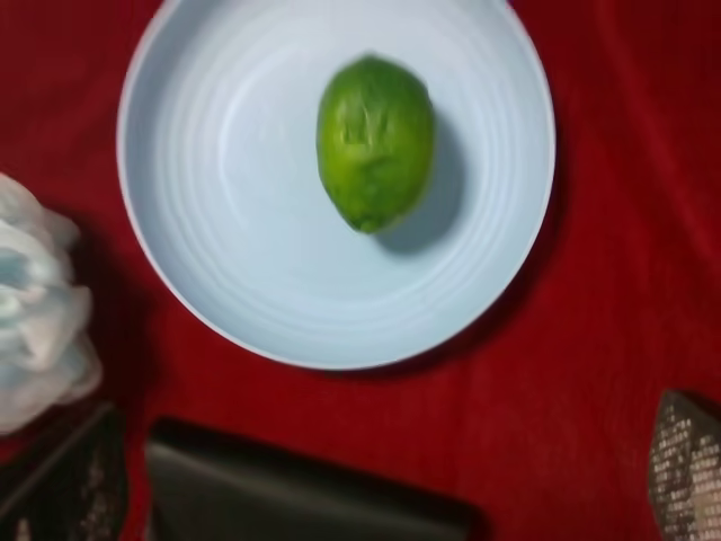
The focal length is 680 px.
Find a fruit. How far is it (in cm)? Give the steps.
Location: (374, 140)
Opposite edges: (375, 55), (375, 232)
Size in the image = 232 - 55 = 177 px
Real size ≈ 8.6 cm
Distance = focal length · real size / size in the image = 680 · 8.6 / 177 = 33.0 cm
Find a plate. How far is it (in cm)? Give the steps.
Location: (249, 259)
Opposite edges: (122, 185), (551, 185)
Size in the image = 551 - 122 = 429 px
Real size ≈ 22.1 cm
Distance = focal length · real size / size in the image = 680 · 22.1 / 429 = 35.0 cm
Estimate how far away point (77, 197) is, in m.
0.389
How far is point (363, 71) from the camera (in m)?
0.329
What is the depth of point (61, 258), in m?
0.342
